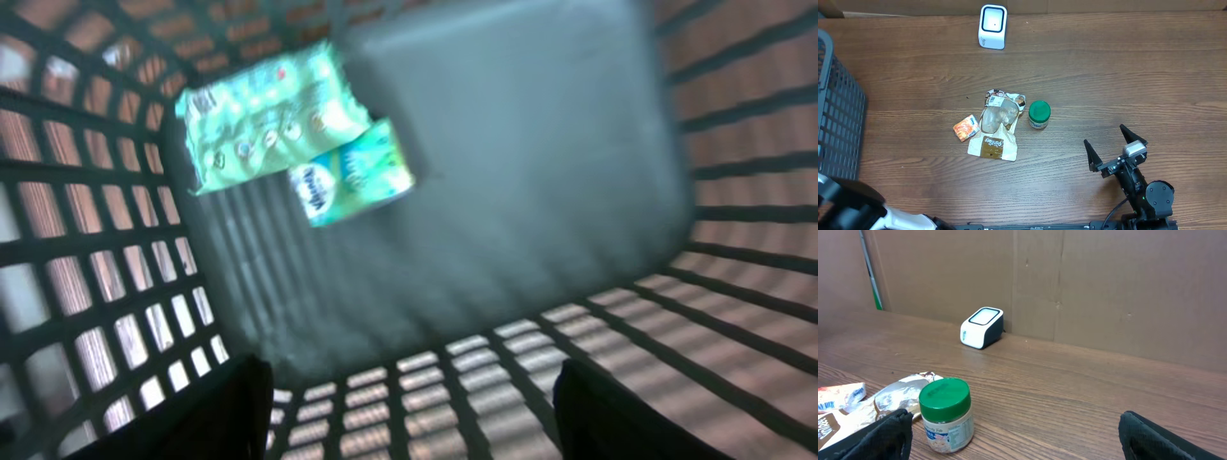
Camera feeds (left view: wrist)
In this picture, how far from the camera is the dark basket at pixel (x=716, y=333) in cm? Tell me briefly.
I'd say 21.5cm.

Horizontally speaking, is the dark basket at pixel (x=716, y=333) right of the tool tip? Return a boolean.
true

